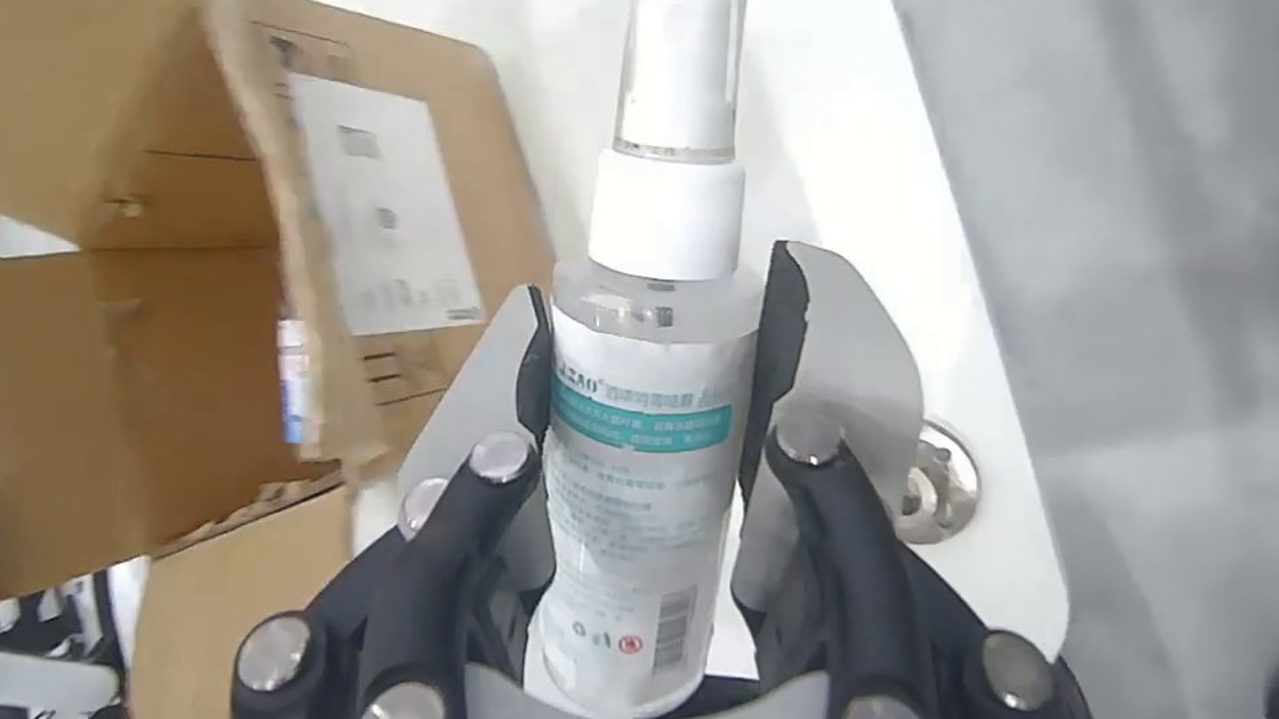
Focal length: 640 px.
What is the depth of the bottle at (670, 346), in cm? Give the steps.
Physical span ≈ 3.3 cm
Edge pixels: (556, 340), (752, 351)
Span in pixels = √((752 - 556)² + (351 - 340)²) = 196 px
Depth = focal length × physical span / span in pixels = 640 × 3.3 / 196 = 10.8 cm
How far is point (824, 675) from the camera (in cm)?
6.3
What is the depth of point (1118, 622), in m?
0.75
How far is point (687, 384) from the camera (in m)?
0.10
